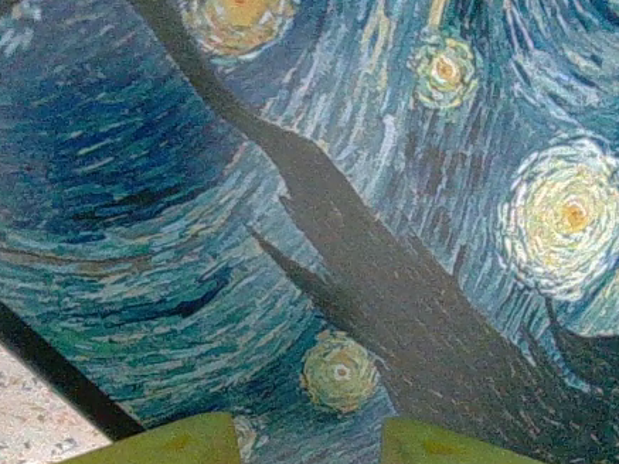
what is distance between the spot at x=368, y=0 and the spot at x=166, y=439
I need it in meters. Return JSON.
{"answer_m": 0.075}

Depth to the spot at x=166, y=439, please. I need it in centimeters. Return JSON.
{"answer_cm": 7.9}

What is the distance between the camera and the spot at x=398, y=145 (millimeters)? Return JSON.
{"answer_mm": 95}

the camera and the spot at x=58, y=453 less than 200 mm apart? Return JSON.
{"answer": true}

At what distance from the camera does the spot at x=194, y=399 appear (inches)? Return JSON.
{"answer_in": 3.6}

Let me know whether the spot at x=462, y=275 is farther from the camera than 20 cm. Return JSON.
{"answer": false}

